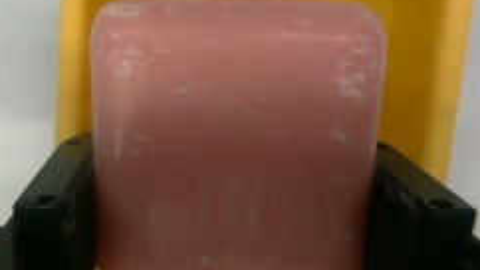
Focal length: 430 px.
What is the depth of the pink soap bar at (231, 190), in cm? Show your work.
Real span ≈ 4.5 cm
Endpoints: (96, 190), (367, 190)
Apparent span = 367 - 96 = 271 px
Depth = focal length × real span / apparent span = 430 × 4.5 / 271 = 7.1 cm
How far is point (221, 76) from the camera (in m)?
0.066
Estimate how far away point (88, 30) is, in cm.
10.4
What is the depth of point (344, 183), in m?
0.069
